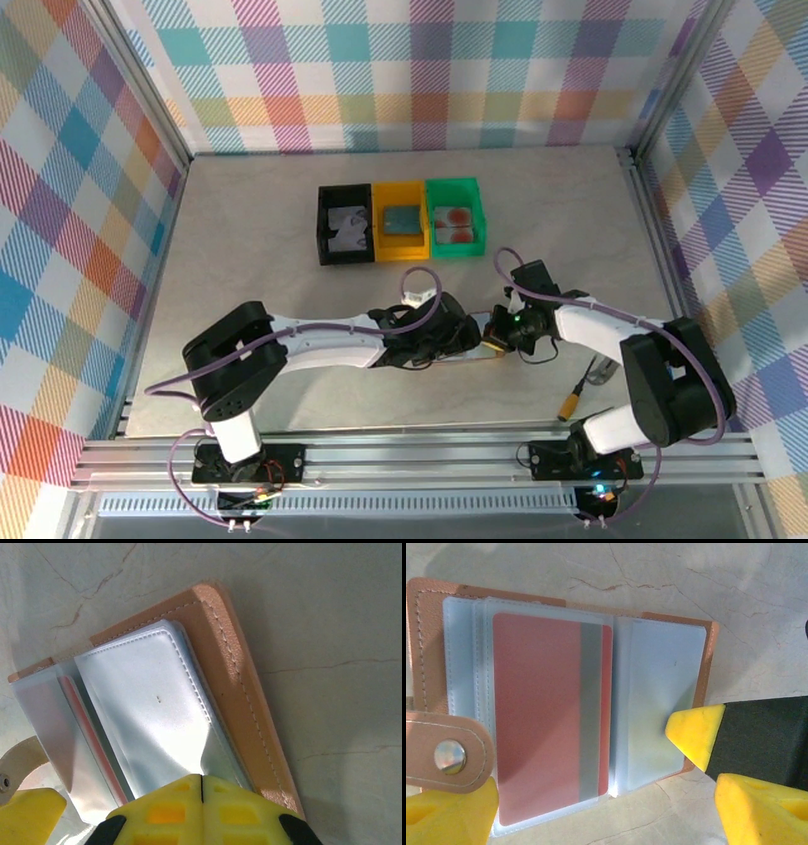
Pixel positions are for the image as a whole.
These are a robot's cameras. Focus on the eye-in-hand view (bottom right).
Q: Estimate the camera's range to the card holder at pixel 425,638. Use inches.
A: Seen from the camera, the card holder at pixel 425,638 lies at a depth of 3.4 inches.
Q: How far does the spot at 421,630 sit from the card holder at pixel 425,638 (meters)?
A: Straight-line distance, the card holder at pixel 425,638 to the spot at 421,630: 0.003 meters.
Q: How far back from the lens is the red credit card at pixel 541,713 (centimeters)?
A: The red credit card at pixel 541,713 is at a depth of 10.2 centimeters.
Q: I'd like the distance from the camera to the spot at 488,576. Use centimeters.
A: The spot at 488,576 has a depth from the camera of 9.8 centimeters.
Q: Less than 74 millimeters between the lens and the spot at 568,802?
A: nope
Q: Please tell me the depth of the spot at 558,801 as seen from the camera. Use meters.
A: Relative to the camera, the spot at 558,801 sits at a depth of 0.112 meters.
